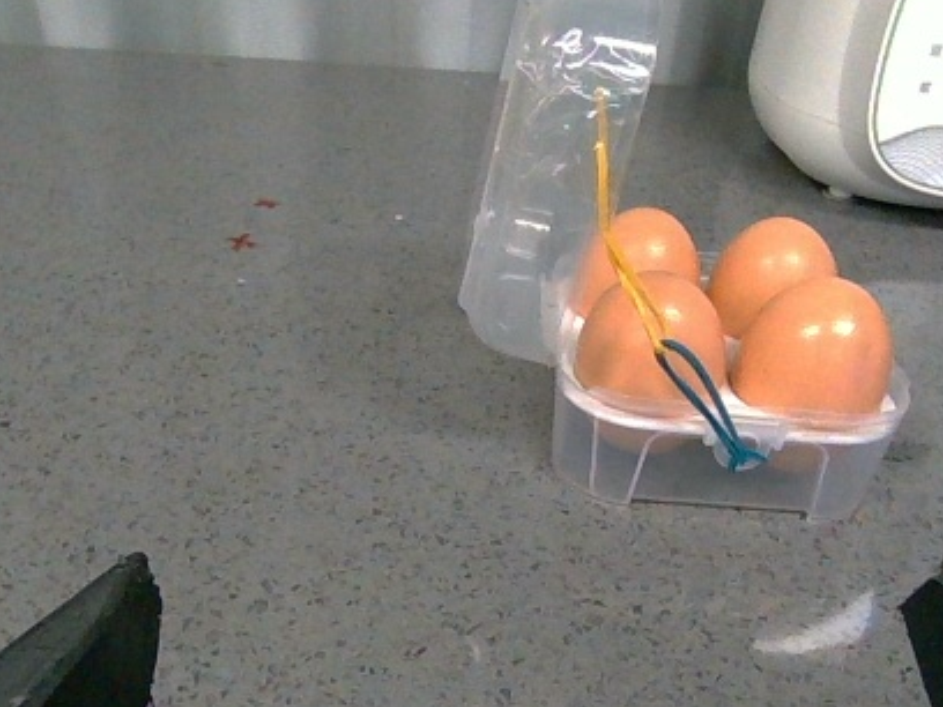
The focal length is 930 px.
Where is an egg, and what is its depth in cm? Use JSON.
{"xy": [819, 345], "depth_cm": 24.9}
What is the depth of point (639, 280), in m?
0.256
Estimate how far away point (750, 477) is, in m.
0.260
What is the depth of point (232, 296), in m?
0.369
